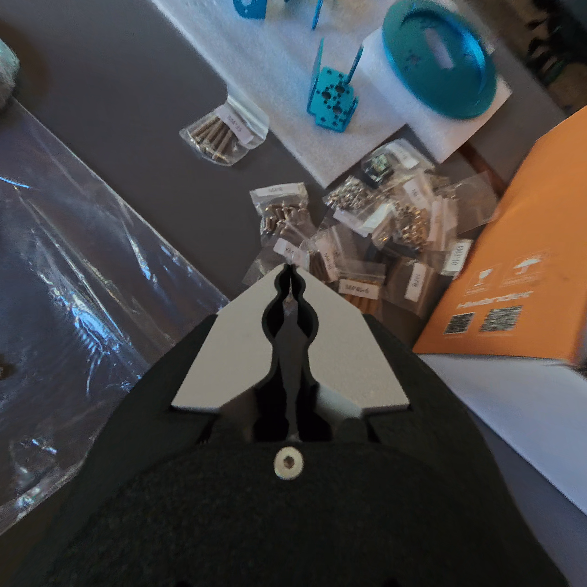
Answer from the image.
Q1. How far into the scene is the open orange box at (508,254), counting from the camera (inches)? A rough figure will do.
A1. around 6 inches

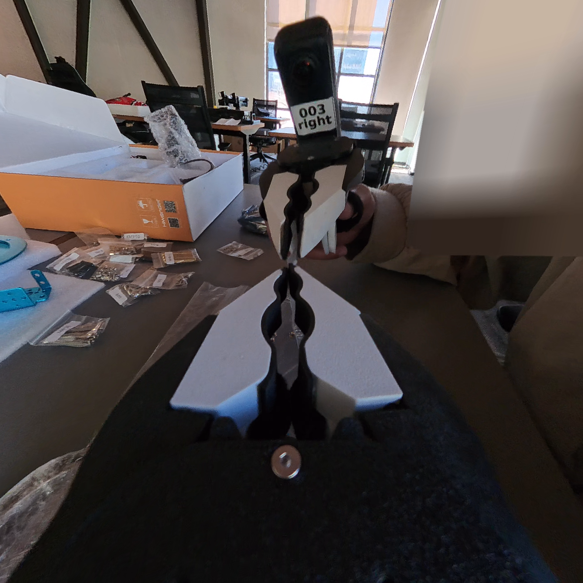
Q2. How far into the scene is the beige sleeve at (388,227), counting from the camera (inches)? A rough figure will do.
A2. around 12 inches

